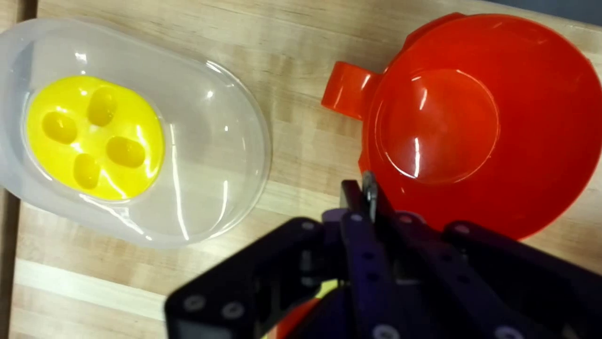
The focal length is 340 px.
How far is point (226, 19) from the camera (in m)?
0.274
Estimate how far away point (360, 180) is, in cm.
29.0
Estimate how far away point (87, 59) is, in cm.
28.0
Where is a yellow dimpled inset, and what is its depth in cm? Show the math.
Location: (94, 137)
Opposite edges: (28, 111), (162, 162)
Apparent span = sqrt((162 - 28)^2 + (162 - 111)^2) = 143 px
Real span: about 10.6 cm
Distance = focal length * real span / apparent span = 340 * 10.6 / 143 = 25.2 cm
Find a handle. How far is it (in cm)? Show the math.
Location: (349, 90)
Opposite edges: (341, 113), (358, 67)
Apparent span = sqrt((358 - 341)^2 + (113 - 67)^2) = 49 px
Real span: about 2.9 cm
Distance = focal length * real span / apparent span = 340 * 2.9 / 49 = 20.1 cm
